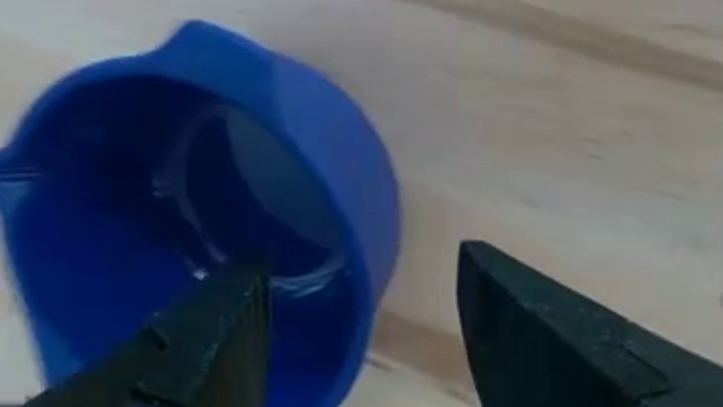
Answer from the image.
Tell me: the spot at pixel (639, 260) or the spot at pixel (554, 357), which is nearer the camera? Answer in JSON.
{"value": "spot at pixel (554, 357)"}
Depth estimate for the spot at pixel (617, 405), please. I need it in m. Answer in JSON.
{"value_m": 0.065}
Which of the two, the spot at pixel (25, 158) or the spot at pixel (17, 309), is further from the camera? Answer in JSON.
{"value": "spot at pixel (17, 309)"}
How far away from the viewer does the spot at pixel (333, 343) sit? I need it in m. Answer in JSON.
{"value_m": 0.133}
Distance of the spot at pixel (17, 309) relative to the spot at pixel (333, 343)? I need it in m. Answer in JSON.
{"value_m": 0.123}
